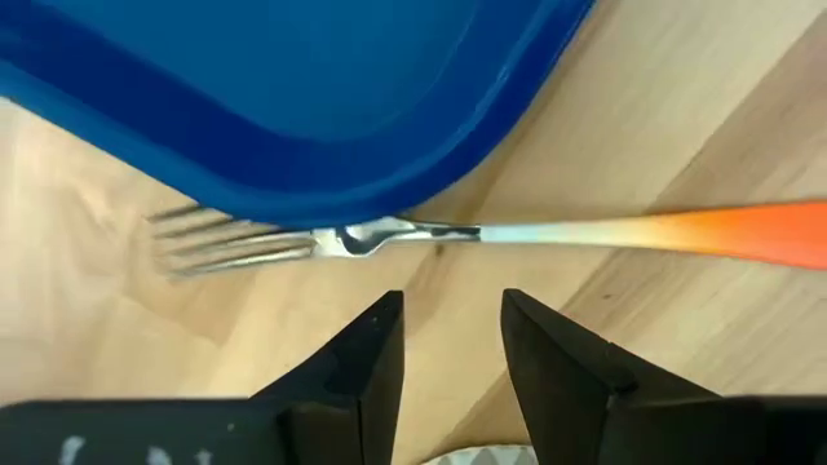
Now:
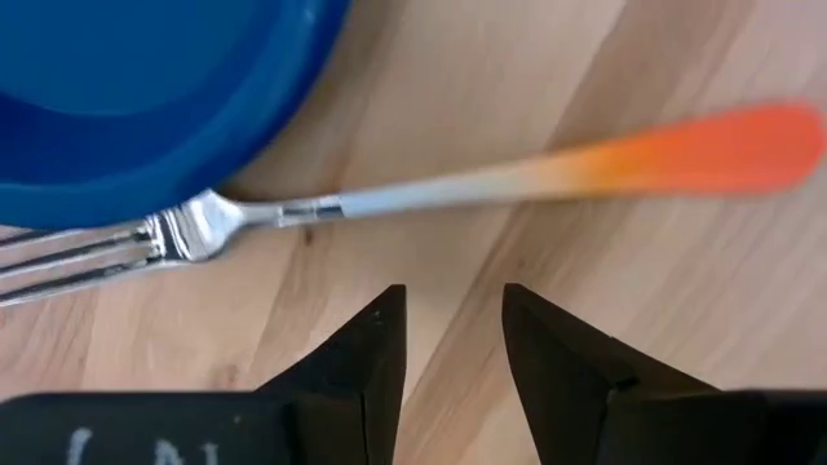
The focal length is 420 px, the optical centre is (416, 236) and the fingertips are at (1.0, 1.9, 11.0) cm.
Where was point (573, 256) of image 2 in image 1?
[651, 297]
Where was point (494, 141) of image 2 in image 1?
[603, 200]
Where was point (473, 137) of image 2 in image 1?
[587, 195]
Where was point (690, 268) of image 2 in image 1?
[750, 320]
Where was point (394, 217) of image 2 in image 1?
[517, 246]
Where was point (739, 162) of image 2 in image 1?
[811, 241]
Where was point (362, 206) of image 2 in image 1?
[496, 234]
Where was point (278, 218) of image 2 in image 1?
[421, 234]
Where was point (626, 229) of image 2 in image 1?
[700, 281]
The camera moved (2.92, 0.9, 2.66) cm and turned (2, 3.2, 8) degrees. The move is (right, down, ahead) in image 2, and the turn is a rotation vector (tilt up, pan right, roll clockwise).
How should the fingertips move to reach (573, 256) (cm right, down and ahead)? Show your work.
Match in image 1: (651, 297)
Lens distortion: small
Without the rotation = (651, 297) rotated by (-2, -3.2, -8) degrees = (629, 279)
Parallax in x = 629 - 573 = 56 px
Pixels from centre = 629 - 416 = 213 px
Depth = (focal length * move right - pixels from centre * move ahead) / parallax = (420 * 2.92 - 213 * 2.66) / 56 = (1226.4 - 566.58) / 56 = 659.82 / 56 = 11.8 cm
Right of the camera = (x - centre x) * depth / focal length = (573 - 416) * 11.8 / 420 = 4.4 cm
Down from the camera = (y - centre y) * depth / focal length = (256 - 236) * 11.8 / 420 = 0.6 cm
From the fingertips = (right, down, depth) - fingertips = (4.4, 0.6, 11.8) - (1.0, 1.9, 11.0) = (3.4, -1.3, 0.8) cm
Between the fingers? maybe
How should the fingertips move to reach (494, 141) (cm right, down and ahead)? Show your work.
Match in image 1: (603, 200)
Lens distortion: small
Without the rotation = (603, 200) rotated by (-2, -3.2, -8) degrees = (569, 192)
Parallax in x = 569 - 494 = 75 px
Pixels from centre = 569 - 416 = 153 px
Depth = (focal length * move right - pixels from centre * move ahead) / parallax = (420 * 2.92 - 153 * 2.66) / 75 = (1226.4 - 406.98) / 75 = 819.42 / 75 = 10.9 cm
Right of the camera = (x - centre x) * depth / focal length = (494 - 416) * 10.9 / 420 = 2.0 cm
Down from the camera = (y - centre y) * depth / focal length = (141 - 236) * 10.9 / 420 = -2.5 cm
From the fingertips = (right, down, depth) - fingertips = (2.0, -2.5, 10.9) - (1.0, 1.9, 11.0) = (1.0, -4.4, -0.1) cm
Between the fingers? no
